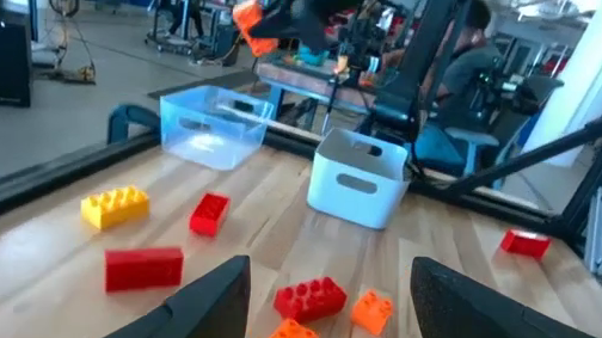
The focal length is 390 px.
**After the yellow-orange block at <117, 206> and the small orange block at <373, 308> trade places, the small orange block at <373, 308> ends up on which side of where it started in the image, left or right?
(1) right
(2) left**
2

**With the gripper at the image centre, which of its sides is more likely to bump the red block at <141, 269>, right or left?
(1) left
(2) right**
1

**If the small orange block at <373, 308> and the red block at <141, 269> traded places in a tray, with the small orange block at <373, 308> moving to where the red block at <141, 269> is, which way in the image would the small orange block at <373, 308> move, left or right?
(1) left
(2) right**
1

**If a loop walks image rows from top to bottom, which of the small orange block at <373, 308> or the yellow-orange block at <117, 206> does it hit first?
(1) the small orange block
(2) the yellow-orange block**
2

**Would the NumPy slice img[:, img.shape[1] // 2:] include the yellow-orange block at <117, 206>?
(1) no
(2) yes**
1

